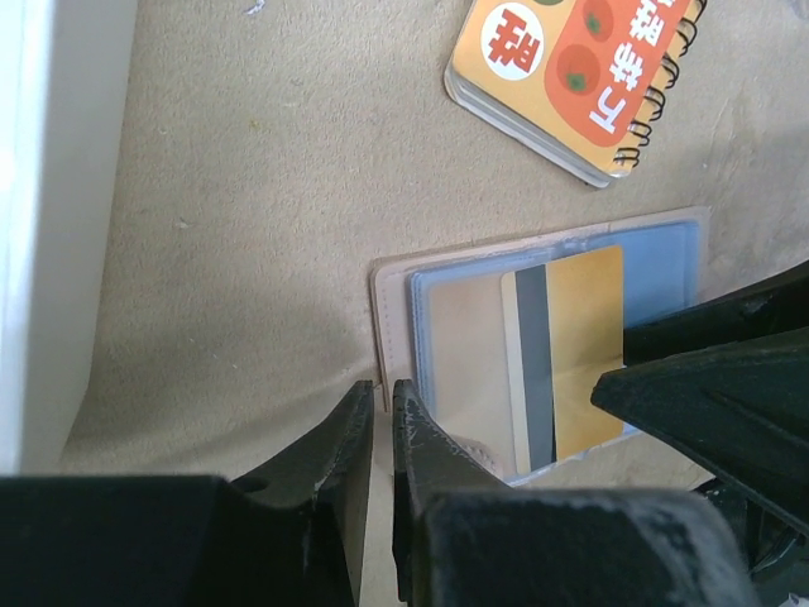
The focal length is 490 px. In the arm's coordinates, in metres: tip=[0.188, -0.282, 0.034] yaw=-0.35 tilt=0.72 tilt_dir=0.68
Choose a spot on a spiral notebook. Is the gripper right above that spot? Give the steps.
Spiral notebook: at (571, 76)
Where the gripper would land: (359, 367)
Error right in the image ≈ 0.070 m
Error up in the image ≈ 0.096 m
Image right, in the arm's axes = (cos(yaw), sin(yaw)) = (cos(-0.35), sin(-0.35)) = (0.939, -0.343)
Image up, in the arm's axes = (-sin(yaw), cos(yaw)) = (0.343, 0.939)
Move = error right × image right + error up × image up = 0.070 × (0.939, -0.343) + 0.096 × (0.343, 0.939) = (0.099, 0.066) m
New position = tip + move = (0.188, -0.282) + (0.099, 0.066) = (0.287, -0.216) m
Length of the move = √(0.099² + 0.066²) = 0.119 m
Lined up (within 0.02 m)? 0.119 ≥ 0.02, so no
